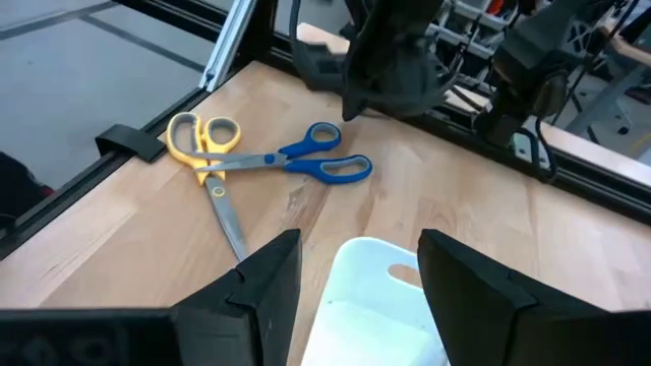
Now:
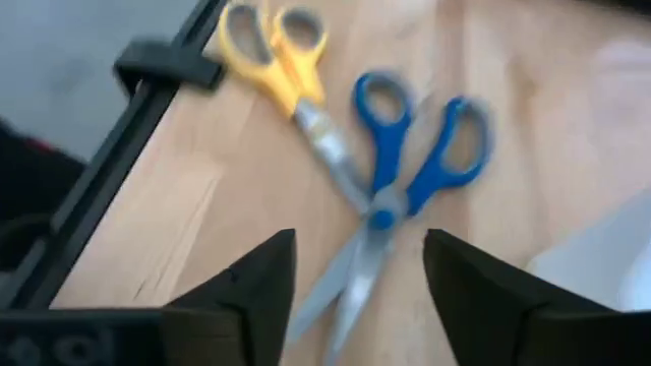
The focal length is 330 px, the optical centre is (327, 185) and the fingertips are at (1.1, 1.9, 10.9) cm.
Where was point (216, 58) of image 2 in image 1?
[164, 143]
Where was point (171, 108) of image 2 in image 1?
[121, 168]
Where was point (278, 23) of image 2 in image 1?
[207, 126]
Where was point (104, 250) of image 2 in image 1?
[38, 243]
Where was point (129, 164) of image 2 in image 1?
[80, 195]
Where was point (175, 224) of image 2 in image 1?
[93, 234]
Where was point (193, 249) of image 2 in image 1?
[98, 251]
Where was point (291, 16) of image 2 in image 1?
[217, 123]
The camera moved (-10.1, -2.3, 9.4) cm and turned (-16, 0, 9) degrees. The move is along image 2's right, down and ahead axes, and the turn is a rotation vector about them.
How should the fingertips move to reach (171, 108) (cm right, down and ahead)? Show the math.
In image 1: (121, 168)
Lens distortion: small
With the camera's turn undone = (121, 168) rotated by (16, 0, -9) degrees = (105, 107)
Shift in x = 105 - 171 = -66 px
Pixels from centre = 105 - 327 = -222 px
Depth = (focal length * move right - pixels from centre * move ahead) / shift = (330 * (-10.1) - (-222) * 9.4) / (-66) = (-3333 - (-2086.8)) / (-66) = -1246.2 / (-66) = 18.9 cm
Right of the camera = (x - centre x) * depth / focal length = (171 - 327) * 18.9 / 330 = -8.9 cm
Down from the camera = (y - centre y) * depth / focal length = (108 - 185) * 18.9 / 330 = -4.4 cm
Offset = (right, down, depth) - fingertips = (-8.9, -4.4, 18.9) - (1.1, 1.9, 10.9) = (-10.0, -6.3, 8.0) cm
Between the fingers? no
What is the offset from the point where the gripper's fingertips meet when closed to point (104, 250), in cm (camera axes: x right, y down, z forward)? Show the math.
In image 1: (38, 243)
Lens distortion: small
With the camera's turn undone = (38, 243) rotated by (16, 0, -9) degrees = (51, 194)
Shift in y = 194 - 250 = -56 px
Pixels from centre = 194 - 185 = 9 px
Depth = (focal length * move down - pixels from centre * move ahead) / shift = (330 * (-2.3) - 9 * 9.4) / (-56) = (-759 - 84.6) / (-56) = -843.6 / (-56) = 15.1 cm
Right of the camera = (x - centre x) * depth / focal length = (104 - 327) * 15.1 / 330 = -10.2 cm
Down from the camera = (y - centre y) * depth / focal length = (250 - 185) * 15.1 / 330 = 3.0 cm
Offset = (right, down, depth) - fingertips = (-10.2, 3.0, 15.1) - (1.1, 1.9, 10.9) = (-11.3, 1.1, 4.2) cm
Between the fingers? no
